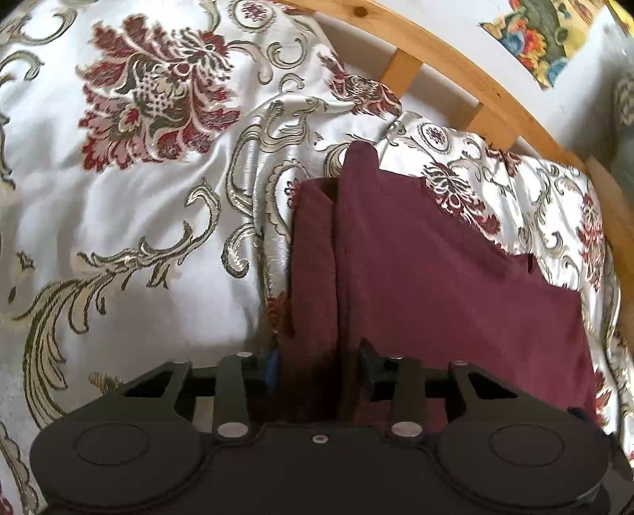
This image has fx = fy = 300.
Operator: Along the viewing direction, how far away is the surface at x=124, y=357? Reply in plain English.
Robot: It's roughly 11.8 cm from the lens.
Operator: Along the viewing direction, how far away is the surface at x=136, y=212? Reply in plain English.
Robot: It's roughly 15.2 cm from the lens.
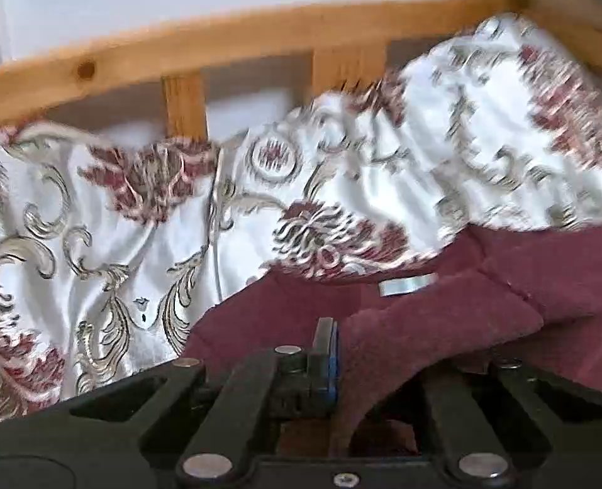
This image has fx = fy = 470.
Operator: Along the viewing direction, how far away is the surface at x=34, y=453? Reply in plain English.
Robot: It's roughly 6.0 cm from the lens.
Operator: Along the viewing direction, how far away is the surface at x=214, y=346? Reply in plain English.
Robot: It's roughly 35.3 cm from the lens.
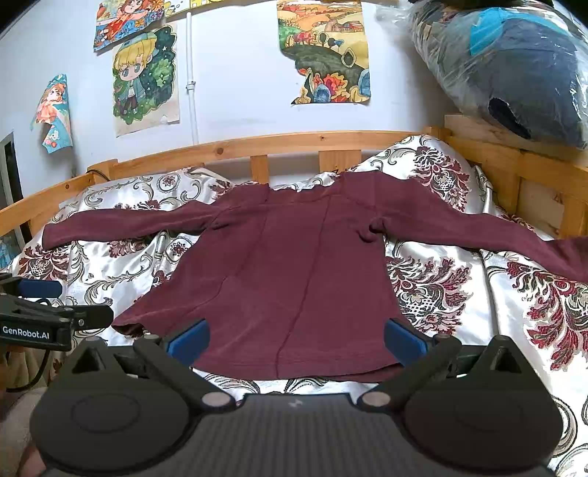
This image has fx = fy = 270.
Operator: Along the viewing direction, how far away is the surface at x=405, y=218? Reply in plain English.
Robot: It's roughly 44.9 cm from the lens.
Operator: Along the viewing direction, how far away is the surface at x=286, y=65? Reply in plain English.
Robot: It's roughly 65.7 cm from the lens.
